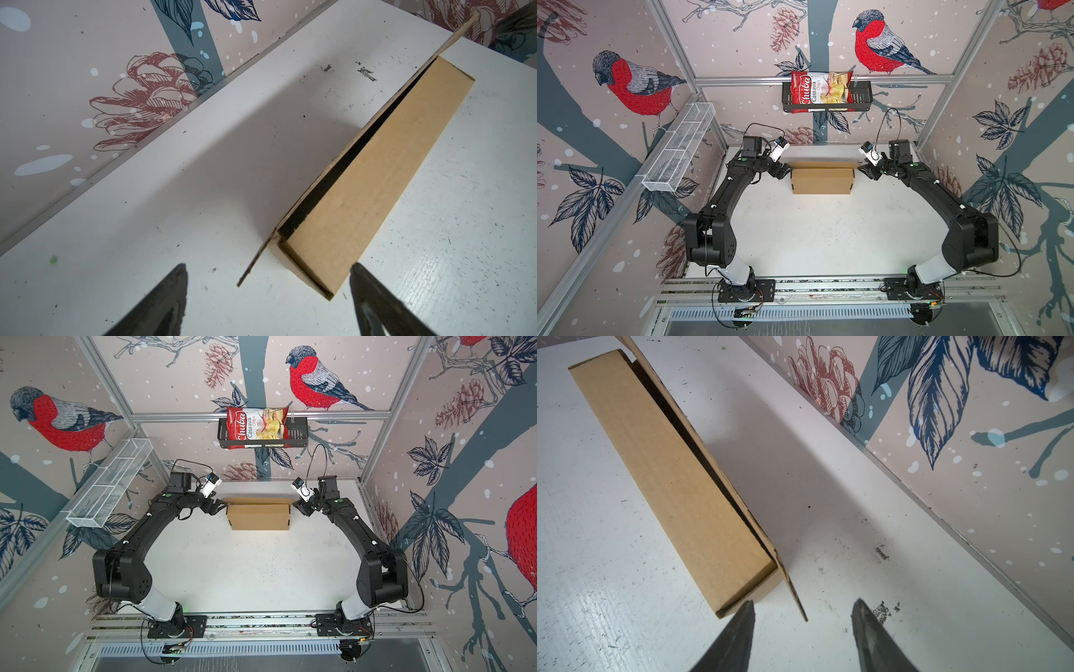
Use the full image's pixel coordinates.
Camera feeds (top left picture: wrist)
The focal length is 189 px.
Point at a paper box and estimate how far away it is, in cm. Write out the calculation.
Position in the image: (363, 189)
Opposite edges: (350, 143), (407, 184)
Size in the image = √((407 - 350)² + (184 - 143)²) = 70 px
True size ≈ 5.9 cm
Distance = focal length · true size / size in the image = 189 · 5.9 / 70 = 15.9 cm
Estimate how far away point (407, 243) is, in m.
0.296
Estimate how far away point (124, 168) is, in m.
0.357
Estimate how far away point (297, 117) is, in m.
0.398
